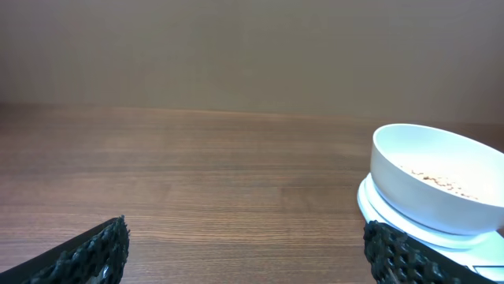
Q: The gripper tips — how far from the scale seen at (475,251)? In cm, please. Roughly is fine.
A: About 32 centimetres.
Q: The gripper tips — how far from the white bowl seen at (428,149)? In cm, please. Roughly is fine.
A: About 37 centimetres.
